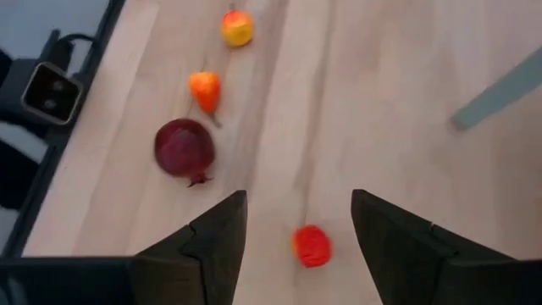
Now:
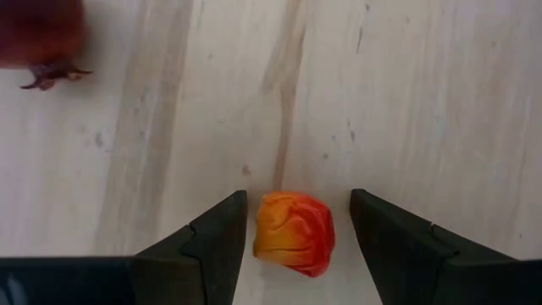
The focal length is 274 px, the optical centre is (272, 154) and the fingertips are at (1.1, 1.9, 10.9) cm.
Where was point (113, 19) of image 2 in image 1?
[222, 154]
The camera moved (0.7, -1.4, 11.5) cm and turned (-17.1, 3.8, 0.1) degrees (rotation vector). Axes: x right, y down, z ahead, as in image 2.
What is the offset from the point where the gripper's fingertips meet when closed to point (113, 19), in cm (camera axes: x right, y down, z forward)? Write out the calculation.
In image 1: (222, 154)
Lens distortion: small
Corrected for the turn = (222, 154) rotated by (17.1, -3.8, -0.1) degrees = (200, 69)
Parallax in x = 200 − 113 = 87 px
Pixels from centre = 200 − 272 = -72 px
Depth = (focal length × move right − pixels from centre × move ahead) / parallax = (274 × 0.7 − (-72) × 11.5) / 87 = (191.8 − (-828)) / 87 = 1019.8 / 87 = 11.7 cm
Right of the camera = (x − centre x) × depth / focal length = (113 − 272) × 11.7 / 274 = -6.8 cm
Down from the camera = (y − centre y) × depth / focal length = (19 − 154) × 11.7 / 274 = -5.8 cm
Offset = (right, down, depth) − fingertips = (-6.8, -5.8, 11.7) − (1.1, 1.9, 10.9) = (-7.9, -7.7, 0.8) cm
Would closing now pinch that exact spot? no
